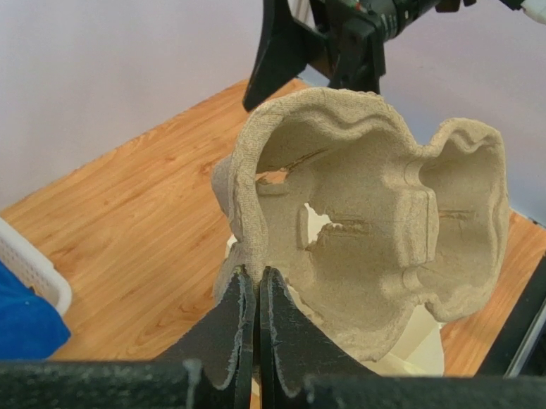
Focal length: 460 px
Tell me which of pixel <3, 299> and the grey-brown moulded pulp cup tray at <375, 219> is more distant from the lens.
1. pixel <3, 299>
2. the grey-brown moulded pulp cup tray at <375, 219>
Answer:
1
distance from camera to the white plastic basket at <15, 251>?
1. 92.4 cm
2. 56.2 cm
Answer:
2
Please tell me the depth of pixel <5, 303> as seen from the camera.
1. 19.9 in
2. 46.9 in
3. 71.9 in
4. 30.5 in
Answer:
1
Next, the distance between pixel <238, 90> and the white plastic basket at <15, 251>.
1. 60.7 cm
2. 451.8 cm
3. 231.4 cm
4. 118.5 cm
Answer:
1
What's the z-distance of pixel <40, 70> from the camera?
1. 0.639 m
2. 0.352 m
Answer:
1
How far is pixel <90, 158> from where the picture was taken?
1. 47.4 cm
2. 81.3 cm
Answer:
2
